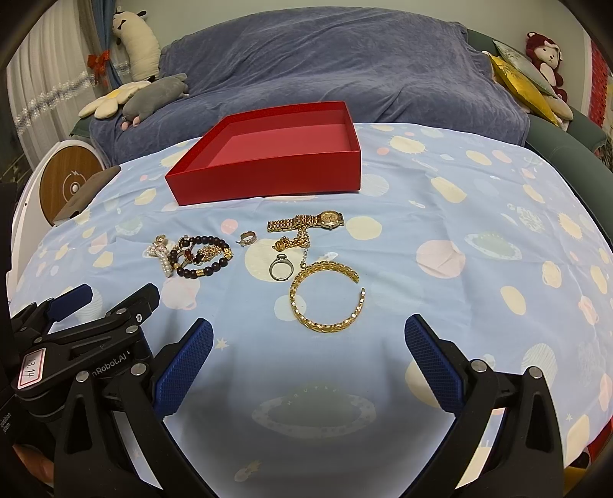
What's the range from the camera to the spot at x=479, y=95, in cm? About 68.6 centimetres.
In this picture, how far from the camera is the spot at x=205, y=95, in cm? Somewhere near 92.3 centimetres.
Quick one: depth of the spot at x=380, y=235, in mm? It's 215 millimetres away.
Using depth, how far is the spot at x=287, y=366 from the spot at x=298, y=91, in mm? 908 millimetres
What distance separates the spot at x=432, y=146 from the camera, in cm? About 34.1 centimetres.
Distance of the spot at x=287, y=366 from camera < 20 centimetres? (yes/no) yes
